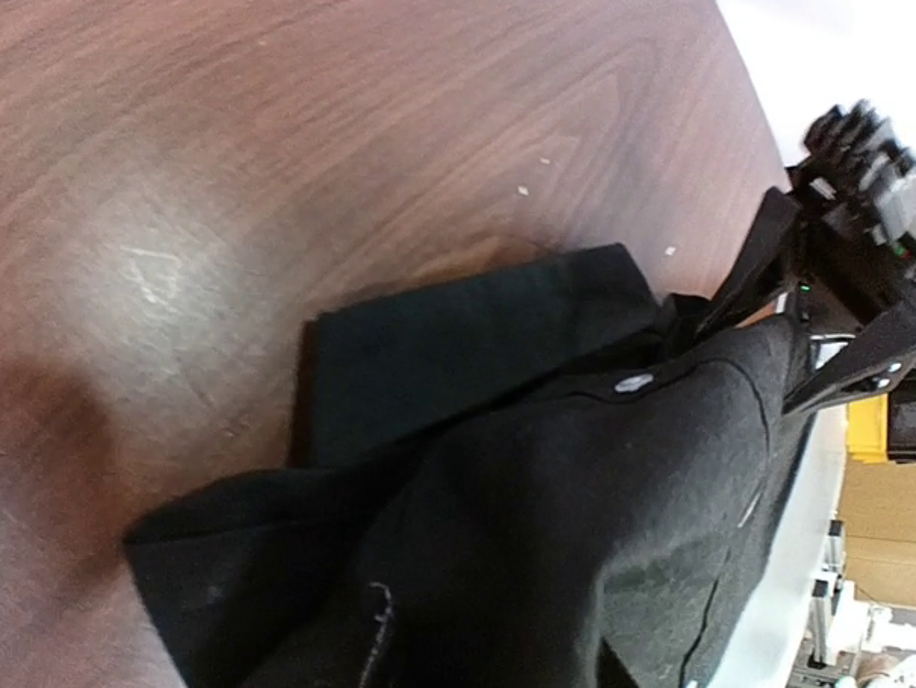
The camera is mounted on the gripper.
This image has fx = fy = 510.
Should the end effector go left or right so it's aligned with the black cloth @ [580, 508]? Right.
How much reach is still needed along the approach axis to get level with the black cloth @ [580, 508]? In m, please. 0.008 m.
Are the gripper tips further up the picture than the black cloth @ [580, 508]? No.
